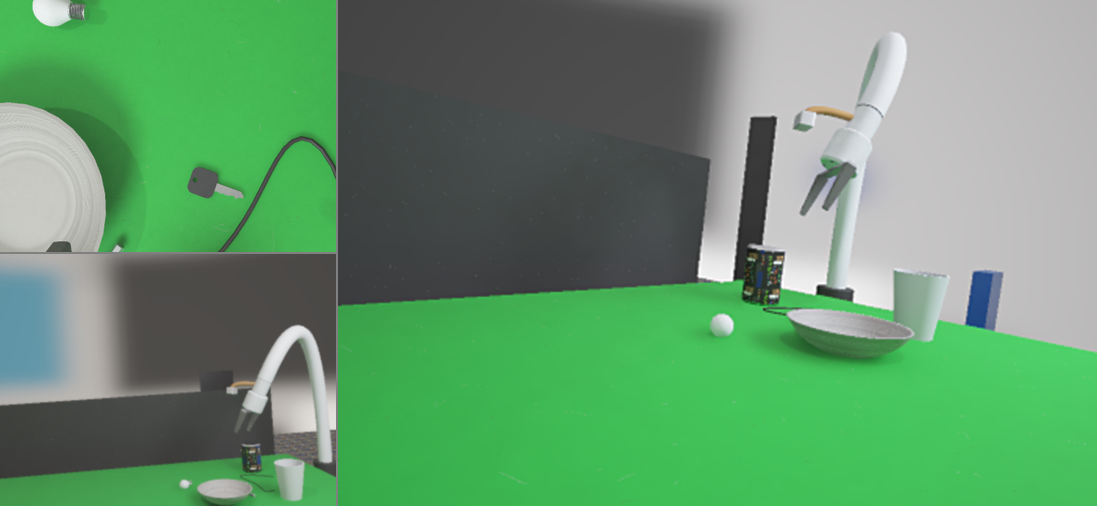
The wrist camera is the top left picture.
The up/down offset of the bulb from the tool axis, in the gripper's frame, is 6.6 cm up.
The along-axis distance from the fingertips to the key works out to 16.5 cm.
The bowl lies roughly 24.5 cm from the fingertips.
The bulb is positioned to the gripper's left.
Counting only the direction the gripper points, the bulb is ahead of the jaw tips by 22.1 cm.
